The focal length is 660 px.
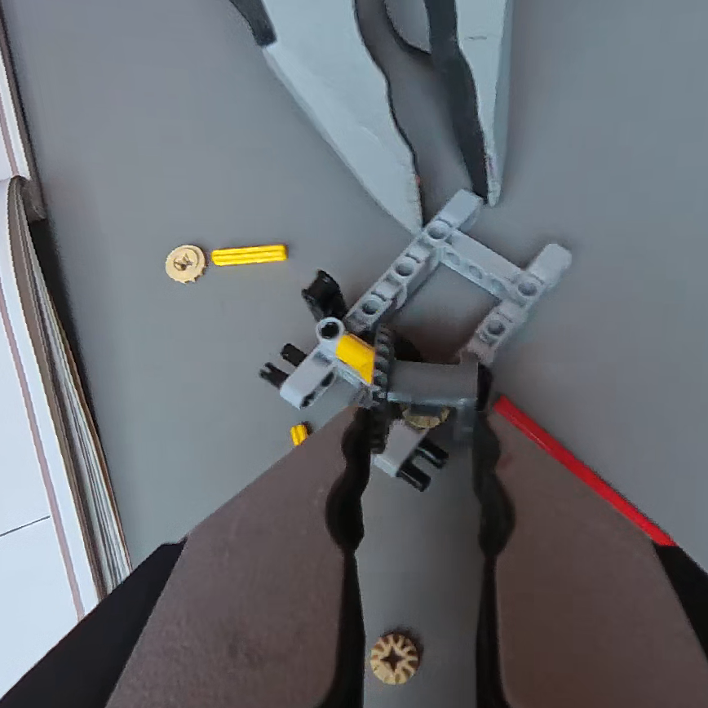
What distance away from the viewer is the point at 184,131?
0.251 m

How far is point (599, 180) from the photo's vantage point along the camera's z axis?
0.699ft

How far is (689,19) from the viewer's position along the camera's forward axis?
232 millimetres

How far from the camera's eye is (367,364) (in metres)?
0.177

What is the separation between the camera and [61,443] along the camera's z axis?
194 mm
